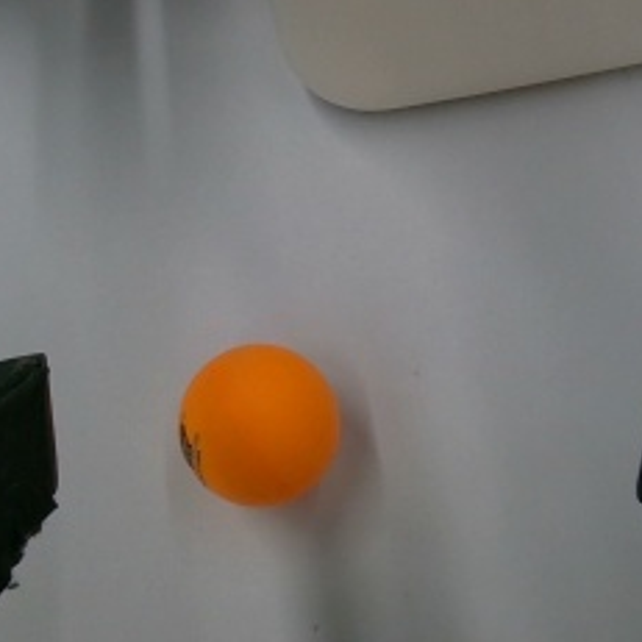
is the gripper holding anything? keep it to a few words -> no, nothing held
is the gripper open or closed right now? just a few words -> it's open
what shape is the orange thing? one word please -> sphere
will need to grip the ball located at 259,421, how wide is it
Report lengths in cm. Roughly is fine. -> 4
